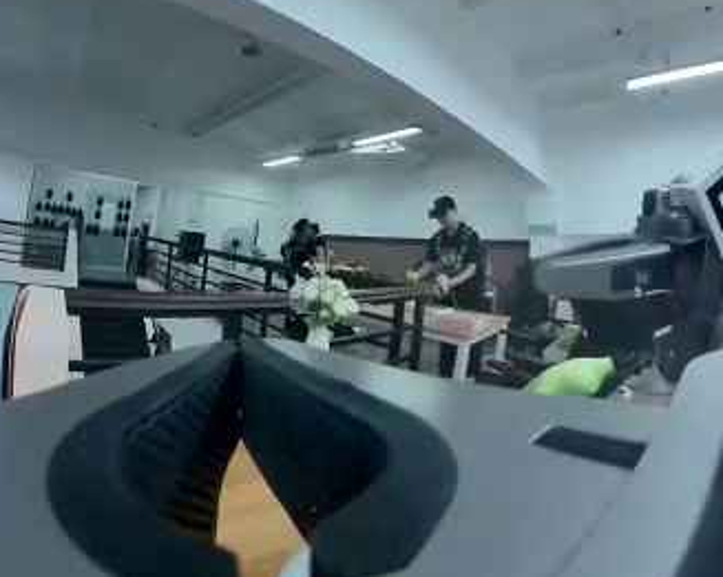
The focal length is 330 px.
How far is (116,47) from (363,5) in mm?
3082

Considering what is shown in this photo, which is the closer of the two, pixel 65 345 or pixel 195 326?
pixel 65 345

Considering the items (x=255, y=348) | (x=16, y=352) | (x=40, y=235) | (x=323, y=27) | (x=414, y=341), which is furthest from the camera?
(x=40, y=235)

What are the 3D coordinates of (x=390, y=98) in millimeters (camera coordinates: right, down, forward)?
(242, -1123, 1898)

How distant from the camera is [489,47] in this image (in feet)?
9.329

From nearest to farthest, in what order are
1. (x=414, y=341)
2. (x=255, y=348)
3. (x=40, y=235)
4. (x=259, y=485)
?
1. (x=255, y=348)
2. (x=259, y=485)
3. (x=414, y=341)
4. (x=40, y=235)

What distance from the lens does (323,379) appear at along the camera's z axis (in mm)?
96

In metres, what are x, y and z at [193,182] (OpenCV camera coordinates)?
(-2.868, -1.777, 5.125)

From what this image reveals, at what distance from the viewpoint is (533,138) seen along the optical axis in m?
3.925

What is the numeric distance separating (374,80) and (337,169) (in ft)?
14.806

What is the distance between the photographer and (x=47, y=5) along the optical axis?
1391 millimetres

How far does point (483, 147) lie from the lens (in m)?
2.917

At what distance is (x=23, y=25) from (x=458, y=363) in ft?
16.366

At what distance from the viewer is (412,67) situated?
5.846 ft

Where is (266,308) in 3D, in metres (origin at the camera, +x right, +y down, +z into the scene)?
(-0.343, 0.083, 1.247)

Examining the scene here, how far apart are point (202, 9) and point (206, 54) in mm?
2689

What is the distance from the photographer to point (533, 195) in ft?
15.625

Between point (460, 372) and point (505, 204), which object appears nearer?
point (460, 372)

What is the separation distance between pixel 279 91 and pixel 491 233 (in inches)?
143.80

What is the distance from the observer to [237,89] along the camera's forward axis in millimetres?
3780

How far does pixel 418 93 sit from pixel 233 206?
438.0 centimetres

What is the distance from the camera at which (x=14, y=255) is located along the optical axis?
11.404 feet

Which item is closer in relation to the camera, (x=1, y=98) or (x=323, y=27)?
(x=323, y=27)
